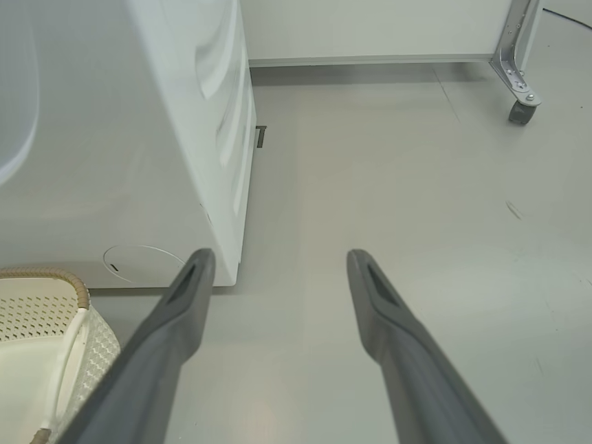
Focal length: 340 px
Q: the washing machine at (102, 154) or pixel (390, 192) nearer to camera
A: The washing machine at (102, 154) is the nearer one.
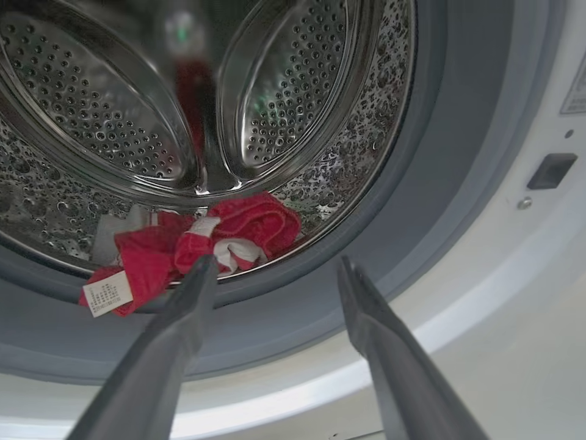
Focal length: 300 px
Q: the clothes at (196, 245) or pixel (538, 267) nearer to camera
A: Pixel (538, 267) is the nearer one.
